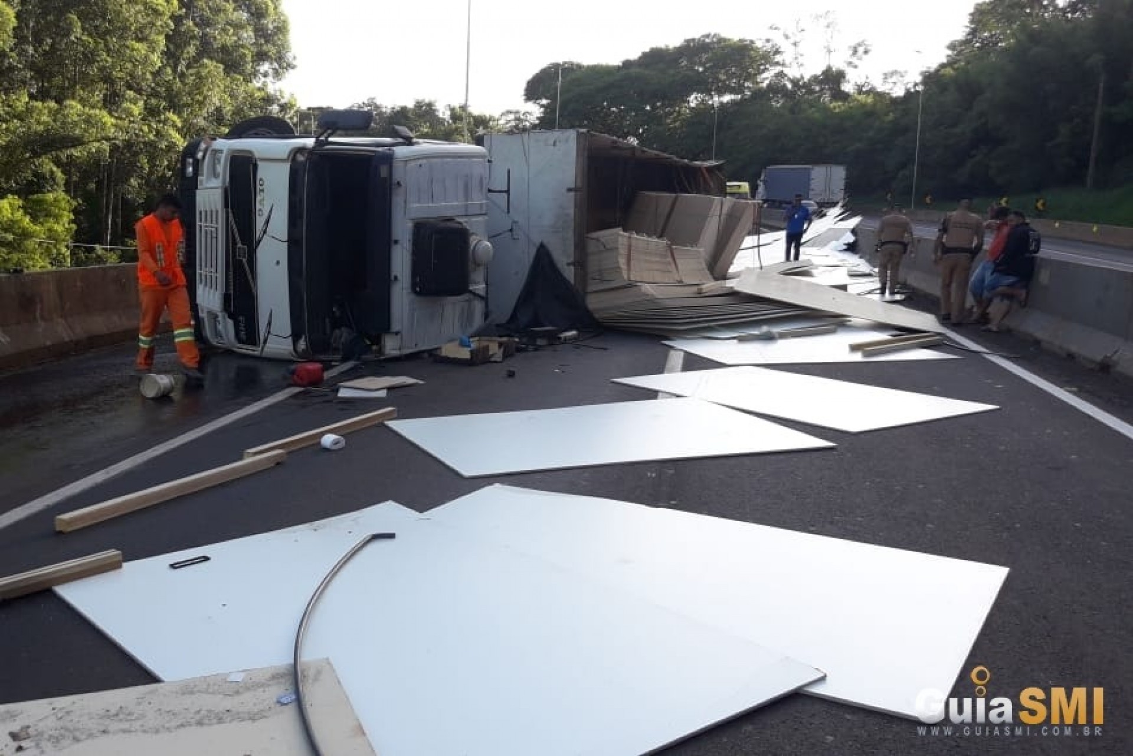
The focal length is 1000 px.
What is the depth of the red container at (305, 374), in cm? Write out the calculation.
Edges: (290, 374), (324, 374)
Actual size ~ 30.3 cm
Size in pixels = 324 - 290 = 34 px
Distance = focal length * actual size / size in pixels = 1000 * 30.3 / 34 = 891.2 cm
